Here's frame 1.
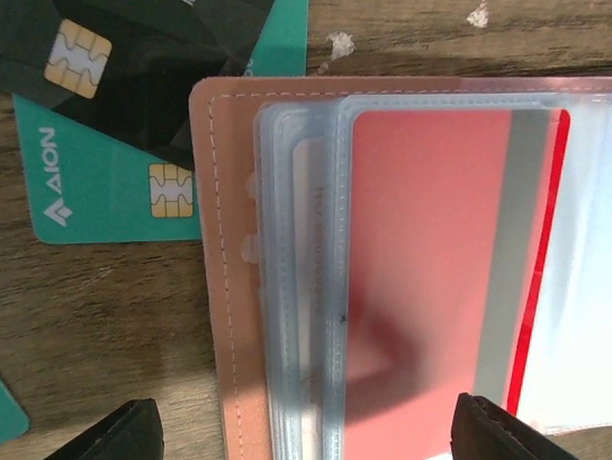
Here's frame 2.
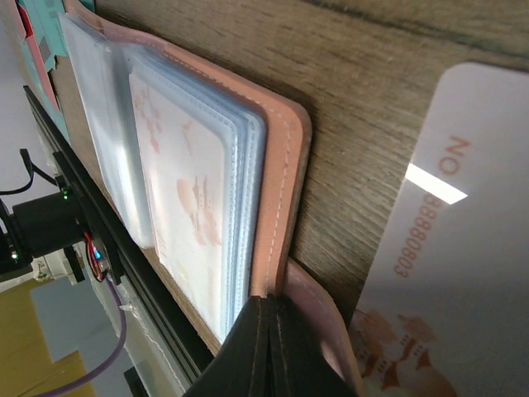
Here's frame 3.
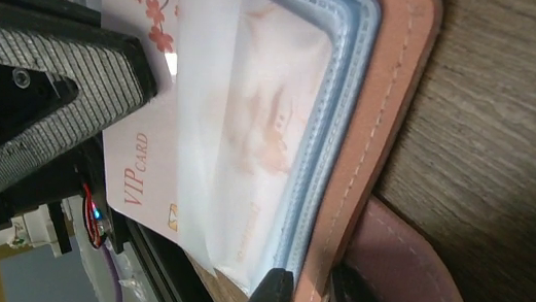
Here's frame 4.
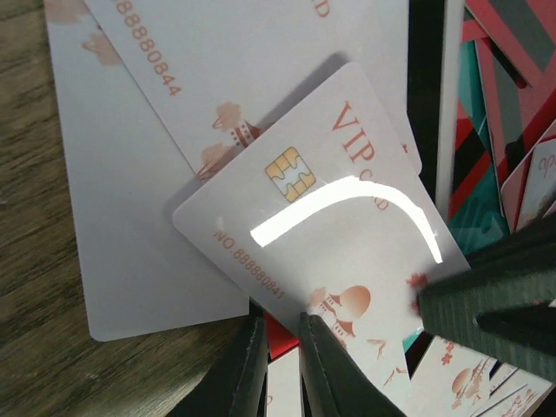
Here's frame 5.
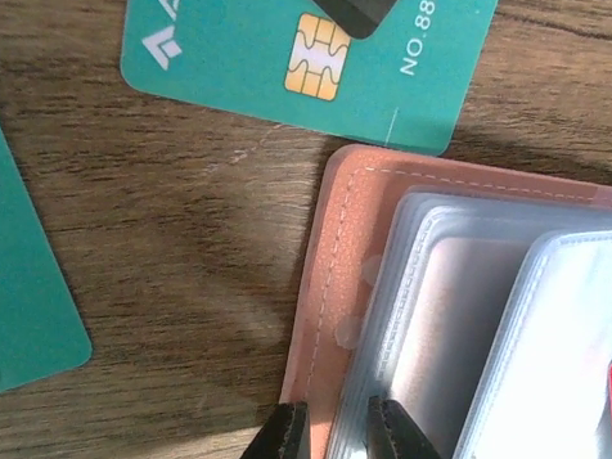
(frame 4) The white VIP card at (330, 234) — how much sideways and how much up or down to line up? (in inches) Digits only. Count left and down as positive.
(-0.5, -1.1)
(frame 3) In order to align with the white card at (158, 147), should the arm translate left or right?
left
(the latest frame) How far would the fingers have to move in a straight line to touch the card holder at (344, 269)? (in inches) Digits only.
1.2
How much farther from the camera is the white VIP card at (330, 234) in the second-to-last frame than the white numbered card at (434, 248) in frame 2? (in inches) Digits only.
1.5
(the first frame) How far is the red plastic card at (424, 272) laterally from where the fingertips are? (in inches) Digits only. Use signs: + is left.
-1.0
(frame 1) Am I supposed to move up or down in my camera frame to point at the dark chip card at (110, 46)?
up
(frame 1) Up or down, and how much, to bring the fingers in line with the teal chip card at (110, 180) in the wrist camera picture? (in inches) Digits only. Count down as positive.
-2.0
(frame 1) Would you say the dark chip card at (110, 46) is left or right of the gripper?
left
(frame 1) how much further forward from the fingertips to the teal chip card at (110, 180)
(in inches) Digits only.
0.5
